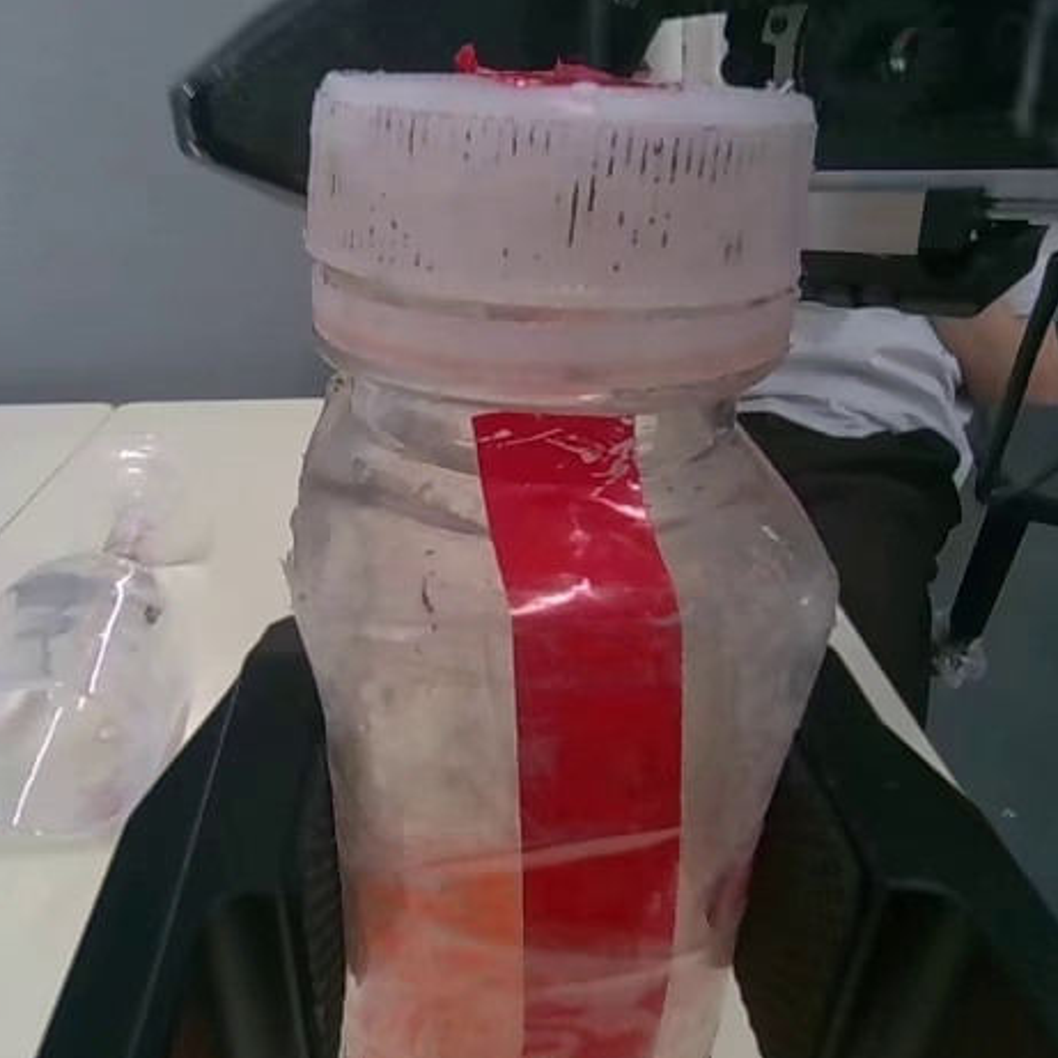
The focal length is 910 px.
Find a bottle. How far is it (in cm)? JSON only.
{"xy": [561, 581], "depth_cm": 5.9}
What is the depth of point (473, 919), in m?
0.068
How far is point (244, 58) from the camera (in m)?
0.076
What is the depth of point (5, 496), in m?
0.493
